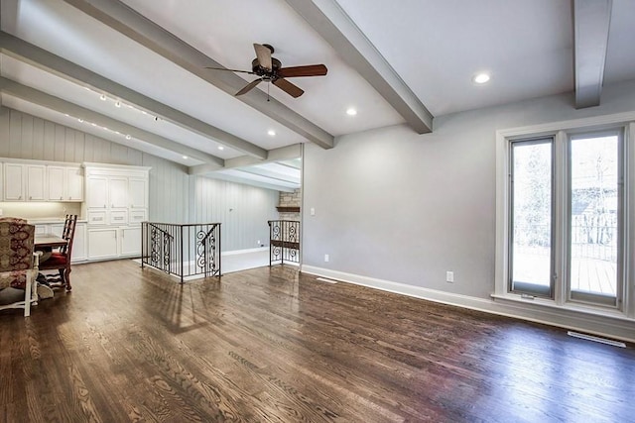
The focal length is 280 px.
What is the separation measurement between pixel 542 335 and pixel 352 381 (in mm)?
2274

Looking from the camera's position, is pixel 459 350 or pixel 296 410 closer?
pixel 296 410

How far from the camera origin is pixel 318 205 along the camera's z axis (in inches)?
220

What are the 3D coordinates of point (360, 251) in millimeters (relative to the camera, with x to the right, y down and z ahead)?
(755, 694, 4930)

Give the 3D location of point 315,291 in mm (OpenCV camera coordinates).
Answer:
(-40, 1280, 4492)

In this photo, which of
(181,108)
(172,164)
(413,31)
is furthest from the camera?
(172,164)

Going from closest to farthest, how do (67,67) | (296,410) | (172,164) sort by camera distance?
1. (296,410)
2. (67,67)
3. (172,164)

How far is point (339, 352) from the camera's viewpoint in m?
2.59

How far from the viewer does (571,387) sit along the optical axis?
2.11m

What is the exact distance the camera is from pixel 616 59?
2631mm

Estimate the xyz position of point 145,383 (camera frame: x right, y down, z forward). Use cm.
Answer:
(-127, 127, 208)

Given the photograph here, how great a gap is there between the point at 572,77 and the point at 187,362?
183 inches

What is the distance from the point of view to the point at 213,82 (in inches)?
137

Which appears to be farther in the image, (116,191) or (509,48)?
(116,191)

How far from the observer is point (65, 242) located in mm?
4328

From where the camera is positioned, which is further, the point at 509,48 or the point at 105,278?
the point at 105,278

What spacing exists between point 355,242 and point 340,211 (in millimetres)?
638

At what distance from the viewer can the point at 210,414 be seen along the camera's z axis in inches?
70.3

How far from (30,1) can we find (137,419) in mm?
4207

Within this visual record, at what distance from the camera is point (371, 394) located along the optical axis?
2006mm

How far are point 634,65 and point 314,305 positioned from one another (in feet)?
13.9

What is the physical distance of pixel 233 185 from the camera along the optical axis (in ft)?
32.2

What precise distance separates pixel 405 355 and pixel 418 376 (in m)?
0.33
